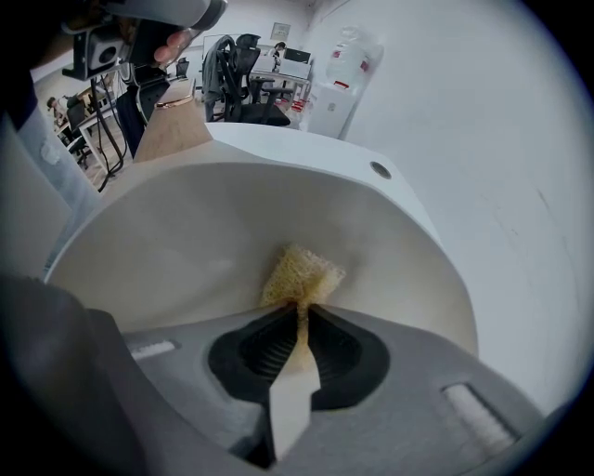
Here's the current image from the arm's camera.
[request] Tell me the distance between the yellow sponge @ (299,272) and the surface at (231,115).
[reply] 144.7 cm
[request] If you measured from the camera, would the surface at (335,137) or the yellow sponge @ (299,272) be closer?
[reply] The yellow sponge @ (299,272)
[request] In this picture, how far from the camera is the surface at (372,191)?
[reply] 8.9 cm
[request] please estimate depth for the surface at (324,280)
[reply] 11.3 cm
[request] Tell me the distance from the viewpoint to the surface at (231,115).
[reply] 94.0 cm
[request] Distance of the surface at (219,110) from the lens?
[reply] 143.3 cm
